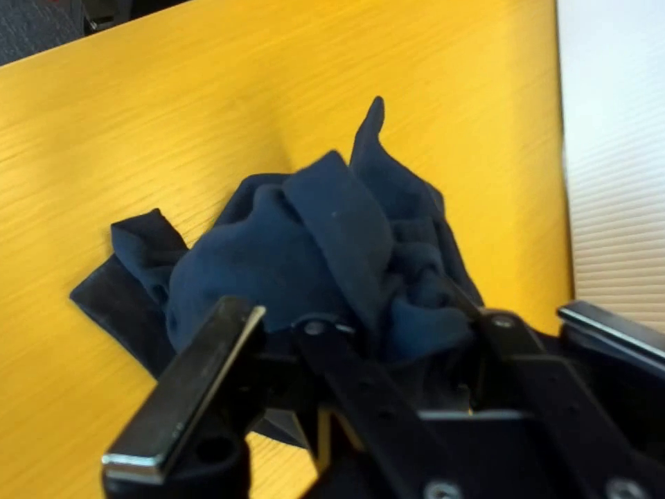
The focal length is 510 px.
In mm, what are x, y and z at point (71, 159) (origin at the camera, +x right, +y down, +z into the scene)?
(-143, -49, 276)

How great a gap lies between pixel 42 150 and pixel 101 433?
15.3 cm

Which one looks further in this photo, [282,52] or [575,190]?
[575,190]

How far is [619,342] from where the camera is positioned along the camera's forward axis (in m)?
0.120

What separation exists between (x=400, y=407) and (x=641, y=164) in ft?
1.198

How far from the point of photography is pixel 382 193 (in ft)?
0.587

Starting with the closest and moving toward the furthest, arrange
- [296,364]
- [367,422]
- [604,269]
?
[367,422], [296,364], [604,269]

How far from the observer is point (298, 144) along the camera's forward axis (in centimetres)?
33.8

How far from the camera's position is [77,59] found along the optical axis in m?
0.285

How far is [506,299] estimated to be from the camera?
0.396 meters

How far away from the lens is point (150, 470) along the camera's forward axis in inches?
3.12

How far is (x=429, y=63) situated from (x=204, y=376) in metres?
0.357

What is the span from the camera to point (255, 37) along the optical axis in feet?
1.102

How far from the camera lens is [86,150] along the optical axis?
0.919 ft

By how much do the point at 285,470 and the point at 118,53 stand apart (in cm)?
26.4

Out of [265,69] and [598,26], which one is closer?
[265,69]

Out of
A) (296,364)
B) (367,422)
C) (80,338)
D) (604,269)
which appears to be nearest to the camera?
(367,422)

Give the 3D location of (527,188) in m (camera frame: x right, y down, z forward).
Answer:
(0.162, -0.050, 0.424)

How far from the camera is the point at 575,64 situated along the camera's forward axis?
1.428 ft

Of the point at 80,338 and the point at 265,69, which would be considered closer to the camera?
the point at 80,338

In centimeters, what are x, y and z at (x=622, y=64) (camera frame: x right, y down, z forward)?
(22.3, -14.3, 39.5)

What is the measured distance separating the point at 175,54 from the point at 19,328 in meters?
0.180

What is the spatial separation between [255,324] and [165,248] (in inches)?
7.07
